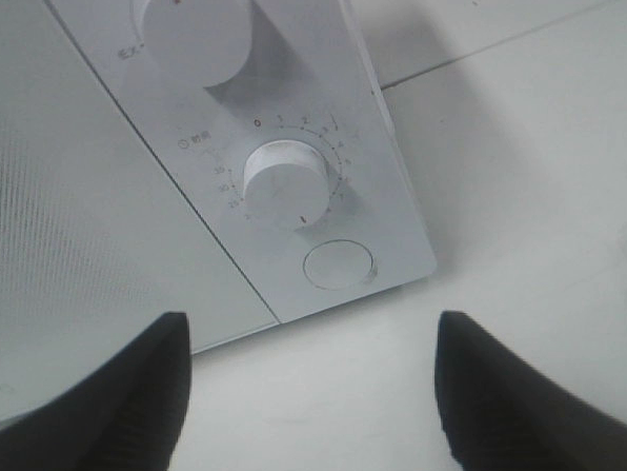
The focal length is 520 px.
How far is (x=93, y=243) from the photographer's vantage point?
25.1cm

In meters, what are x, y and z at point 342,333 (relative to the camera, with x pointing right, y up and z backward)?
(0.016, -0.054, -0.295)

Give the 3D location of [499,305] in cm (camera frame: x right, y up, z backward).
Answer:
(9.3, -3.5, -26.6)

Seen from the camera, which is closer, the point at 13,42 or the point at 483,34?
the point at 13,42

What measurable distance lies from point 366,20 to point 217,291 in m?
0.436

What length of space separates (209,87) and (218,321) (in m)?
0.137

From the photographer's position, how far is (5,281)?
10.35 inches

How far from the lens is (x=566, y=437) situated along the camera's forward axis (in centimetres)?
7.3

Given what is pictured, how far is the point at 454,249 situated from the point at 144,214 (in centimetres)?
17.2

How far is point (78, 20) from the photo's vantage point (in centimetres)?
18.4

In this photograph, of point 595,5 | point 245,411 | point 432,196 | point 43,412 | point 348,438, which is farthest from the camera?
point 595,5

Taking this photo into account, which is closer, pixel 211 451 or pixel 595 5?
pixel 211 451

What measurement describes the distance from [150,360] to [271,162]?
0.414ft

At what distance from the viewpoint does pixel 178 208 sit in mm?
239

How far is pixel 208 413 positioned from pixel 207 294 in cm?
7.0

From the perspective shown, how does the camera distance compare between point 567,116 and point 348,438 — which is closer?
point 348,438

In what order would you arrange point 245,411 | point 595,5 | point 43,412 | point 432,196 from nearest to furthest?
point 43,412
point 245,411
point 432,196
point 595,5

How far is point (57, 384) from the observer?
0.315 meters

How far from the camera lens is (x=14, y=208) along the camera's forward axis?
0.235m

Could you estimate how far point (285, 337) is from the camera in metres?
0.310

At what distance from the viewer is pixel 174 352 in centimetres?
10.4

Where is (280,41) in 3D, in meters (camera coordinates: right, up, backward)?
(-0.012, 0.072, -0.192)

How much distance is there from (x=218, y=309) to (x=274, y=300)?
0.031 metres
